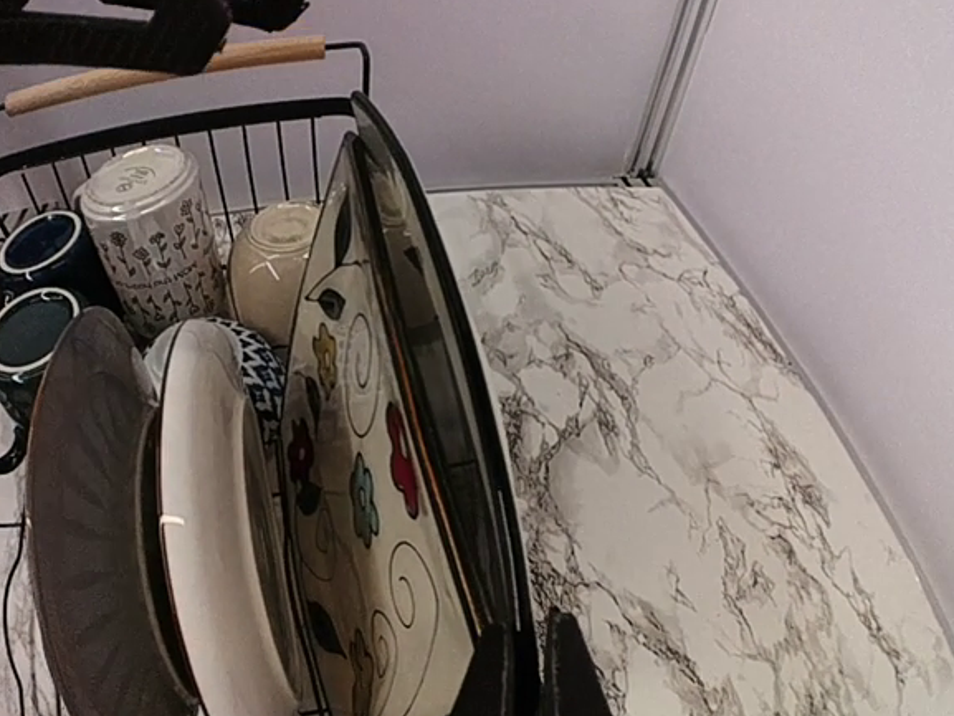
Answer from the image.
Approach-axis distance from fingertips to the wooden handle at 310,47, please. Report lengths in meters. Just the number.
0.339
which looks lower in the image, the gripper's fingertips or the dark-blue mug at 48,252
The gripper's fingertips.
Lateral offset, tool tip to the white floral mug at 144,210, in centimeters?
left 22.5
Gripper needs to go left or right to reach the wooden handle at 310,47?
left
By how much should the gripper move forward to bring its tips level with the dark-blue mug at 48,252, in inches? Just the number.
9.4
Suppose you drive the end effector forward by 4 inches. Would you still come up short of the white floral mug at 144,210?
Yes.
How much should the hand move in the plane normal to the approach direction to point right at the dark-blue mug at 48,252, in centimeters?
left 31.7, up 2.2
